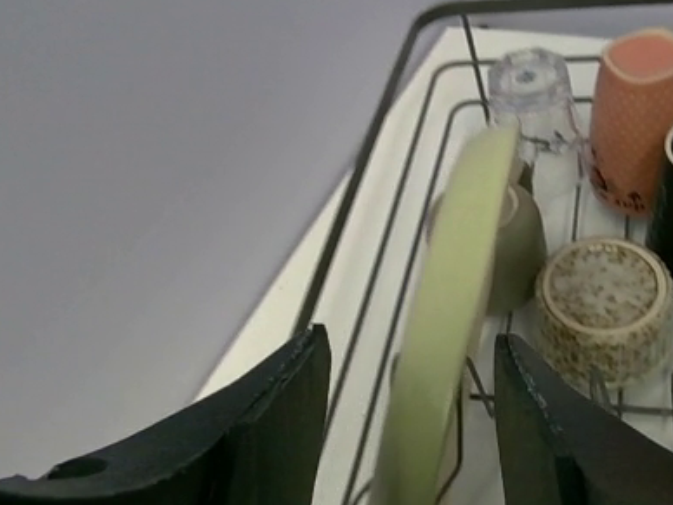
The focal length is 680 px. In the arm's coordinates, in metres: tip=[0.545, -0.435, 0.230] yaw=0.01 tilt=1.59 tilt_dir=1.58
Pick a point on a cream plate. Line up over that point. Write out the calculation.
Cream plate: at (439, 349)
Spot straight below the gripper: (412, 354)
Gap right in the picture ≈ 0.007 m
Gap up in the picture ≈ 0.001 m
Picture right, in the arm's axes = (cos(yaw), sin(yaw)) = (cos(0.01), sin(0.01)) = (1.000, 0.010)
Picture up, in the arm's axes = (-sin(yaw), cos(yaw)) = (-0.010, 1.000)
Move = gap right × picture right + gap up × picture up = 0.007 × (1.000, 0.010) + 0.001 × (-0.010, 1.000) = (0.007, 0.001) m
New position = tip + move = (0.545, -0.435) + (0.007, 0.001) = (0.552, -0.434) m
Distance to move = √(0.007² + 0.001²) = 0.007 m
Already lined up (within 0.02 m)? 0.007 < 0.02, so yes
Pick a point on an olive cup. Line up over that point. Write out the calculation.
Olive cup: at (521, 249)
Spot straight below the gripper: (412, 354)
Gap right in the picture ≈ 0.018 m
Gap up in the picture ≈ 0.150 m
Picture right, in the arm's axes = (cos(yaw), sin(yaw)) = (cos(0.01), sin(0.01)) = (1.000, 0.010)
Picture up, in the arm's axes = (-sin(yaw), cos(yaw)) = (-0.010, 1.000)
Move = gap right × picture right + gap up × picture up = 0.018 × (1.000, 0.010) + 0.150 × (-0.010, 1.000) = (0.016, 0.150) m
New position = tip + move = (0.545, -0.435) + (0.016, 0.150) = (0.561, -0.285) m
Distance to move = √(0.016² + 0.150²) = 0.151 m
Already lined up (within 0.02 m)? 0.151 ≥ 0.02, so no
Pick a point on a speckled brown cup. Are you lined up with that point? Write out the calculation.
Speckled brown cup: at (604, 306)
Spot straight below the gripper: (412, 354)
Gap right in the picture ≈ 0.055 m
Gap up in the picture ≈ 0.111 m
Picture right, in the arm's axes = (cos(yaw), sin(yaw)) = (cos(0.01), sin(0.01)) = (1.000, 0.010)
Picture up, in the arm's axes = (-sin(yaw), cos(yaw)) = (-0.010, 1.000)
Move = gap right × picture right + gap up × picture up = 0.055 × (1.000, 0.010) + 0.111 × (-0.010, 1.000) = (0.054, 0.112) m
New position = tip + move = (0.545, -0.435) + (0.054, 0.112) = (0.599, -0.323) m
Distance to move = √(0.054² + 0.112²) = 0.124 m
Lined up (within 0.02 m)? 0.124 ≥ 0.02, so no
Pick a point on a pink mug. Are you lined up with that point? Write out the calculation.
Pink mug: at (647, 106)
Spot straight below the gripper: (412, 354)
Gap right in the picture ≈ 0.091 m
Gap up in the picture ≈ 0.205 m
Picture right, in the arm's axes = (cos(yaw), sin(yaw)) = (cos(0.01), sin(0.01)) = (1.000, 0.010)
Picture up, in the arm's axes = (-sin(yaw), cos(yaw)) = (-0.010, 1.000)
Move = gap right × picture right + gap up × picture up = 0.091 × (1.000, 0.010) + 0.205 × (-0.010, 1.000) = (0.089, 0.206) m
New position = tip + move = (0.545, -0.435) + (0.089, 0.206) = (0.634, -0.229) m
Distance to move = √(0.089² + 0.206²) = 0.224 m
Lined up (within 0.02 m)? 0.224 ≥ 0.02, so no
